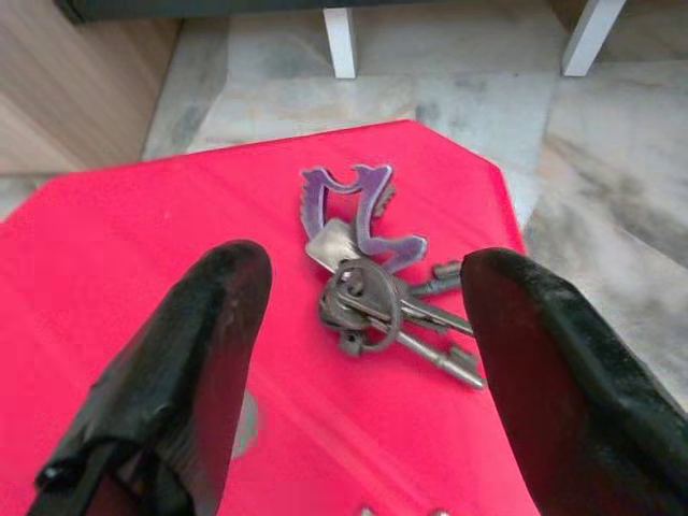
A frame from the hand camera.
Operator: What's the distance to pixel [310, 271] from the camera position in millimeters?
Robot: 192
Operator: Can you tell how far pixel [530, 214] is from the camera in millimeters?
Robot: 680
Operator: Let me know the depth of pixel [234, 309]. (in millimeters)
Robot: 72
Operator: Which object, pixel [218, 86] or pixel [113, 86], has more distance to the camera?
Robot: pixel [218, 86]
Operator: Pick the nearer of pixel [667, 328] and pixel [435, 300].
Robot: pixel [435, 300]
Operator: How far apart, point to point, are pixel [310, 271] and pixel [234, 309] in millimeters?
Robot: 120
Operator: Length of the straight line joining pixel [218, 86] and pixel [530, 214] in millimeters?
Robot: 633
